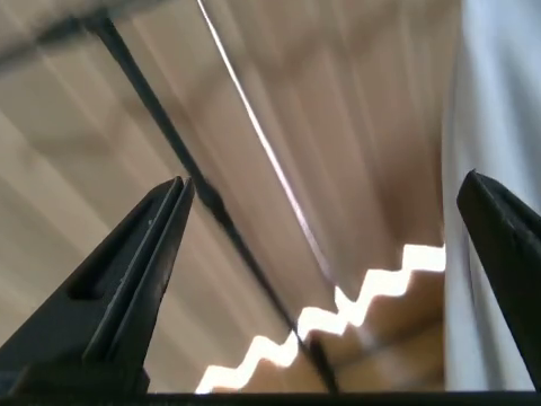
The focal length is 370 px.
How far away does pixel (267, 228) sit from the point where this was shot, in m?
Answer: Pixel (267, 228) sits about 0.886m away.
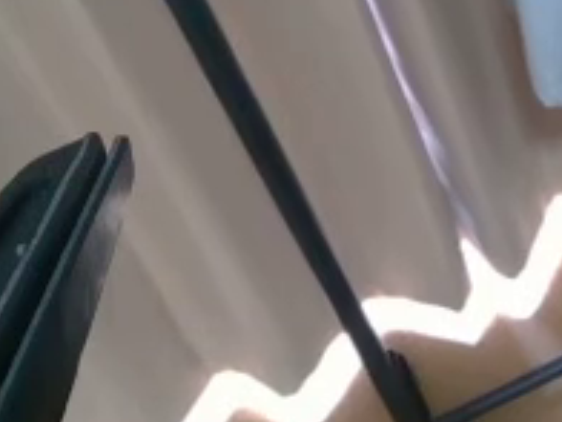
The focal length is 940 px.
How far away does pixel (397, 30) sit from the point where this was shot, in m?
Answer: Pixel (397, 30) sits about 0.776m away.
